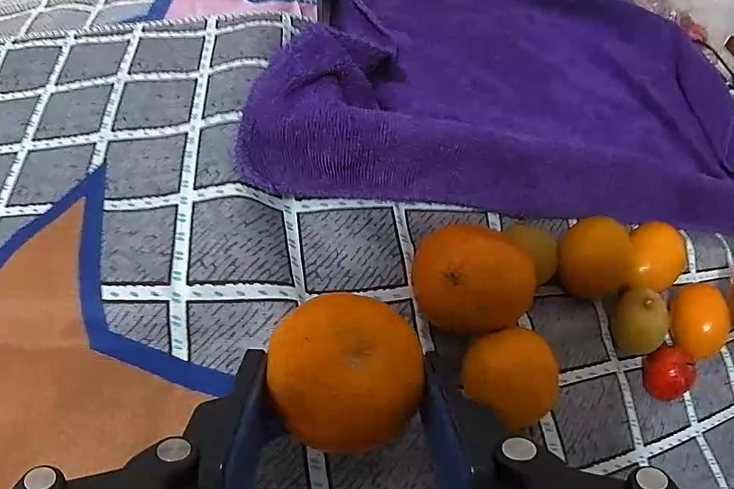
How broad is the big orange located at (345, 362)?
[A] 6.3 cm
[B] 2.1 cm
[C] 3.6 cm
C
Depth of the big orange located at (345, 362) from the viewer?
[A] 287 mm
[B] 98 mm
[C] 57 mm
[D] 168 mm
B
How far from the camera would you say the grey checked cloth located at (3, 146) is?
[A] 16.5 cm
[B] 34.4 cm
A
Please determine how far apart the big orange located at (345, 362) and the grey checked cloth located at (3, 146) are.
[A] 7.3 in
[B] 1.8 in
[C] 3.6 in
A
